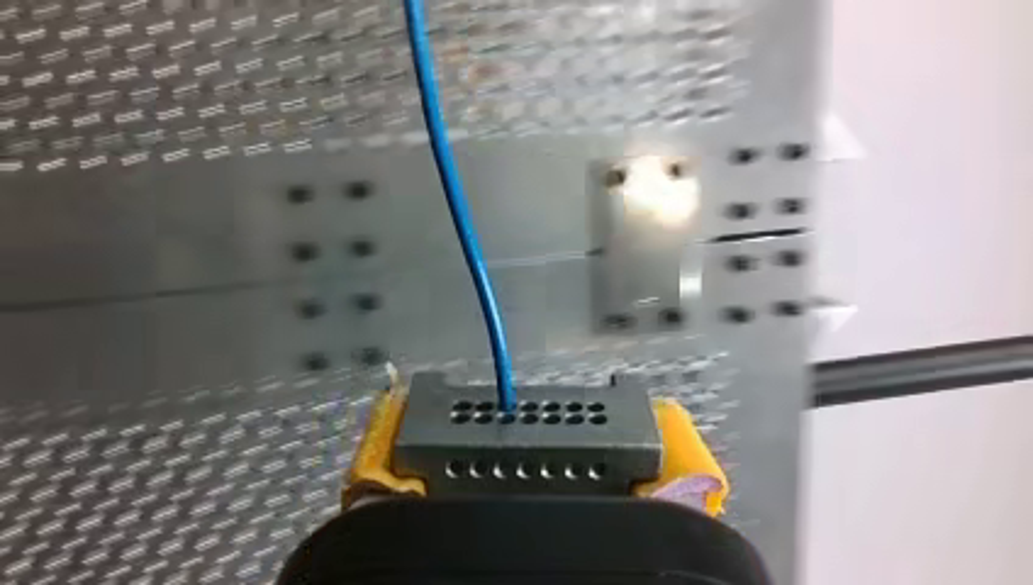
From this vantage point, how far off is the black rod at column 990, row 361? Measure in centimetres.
49.0 centimeters
